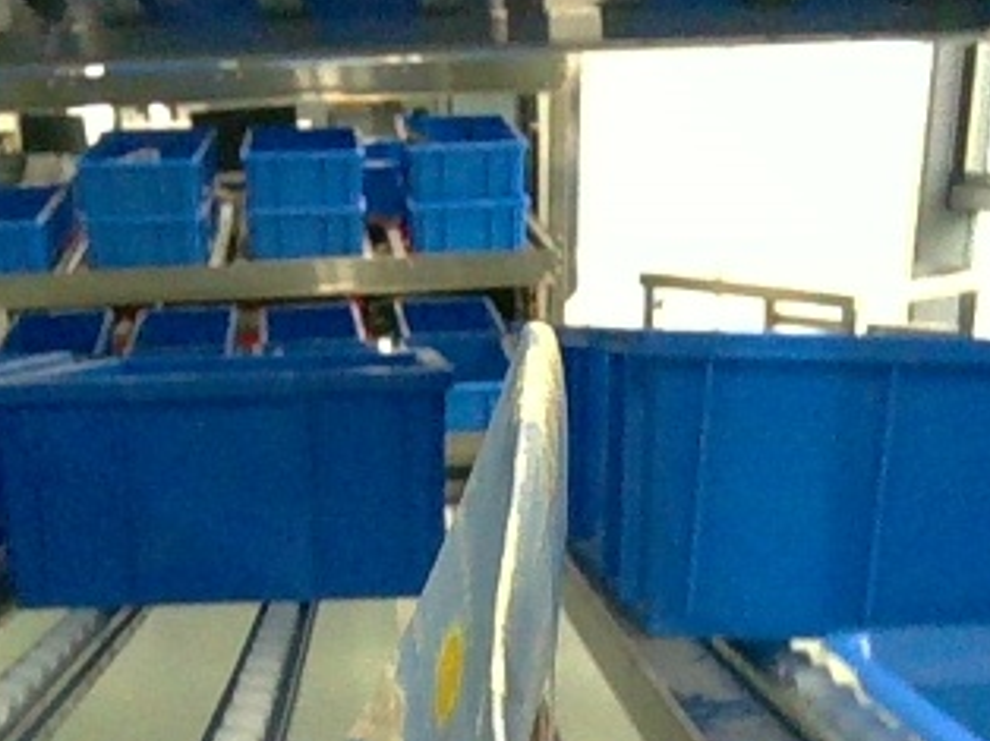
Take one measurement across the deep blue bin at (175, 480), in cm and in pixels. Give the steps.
Physical span ≈ 30.1 cm
Edge pixels: (4, 486), (442, 472)
Span in the image = sqrt((442 - 4)^2 + (486 - 472)^2) = 438 px
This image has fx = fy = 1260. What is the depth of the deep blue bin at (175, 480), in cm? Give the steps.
Distance from the camera = focal length * physical span / span in the image = 1260 * 30.1 / 438 = 86.6 cm
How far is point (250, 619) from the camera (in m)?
0.955
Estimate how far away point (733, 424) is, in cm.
63.3
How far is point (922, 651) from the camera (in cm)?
64.2
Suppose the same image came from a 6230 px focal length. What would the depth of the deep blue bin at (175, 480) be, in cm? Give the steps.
Distance from the camera = focal length * physical span / span in the image = 6230 * 30.1 / 438 = 428.1 cm
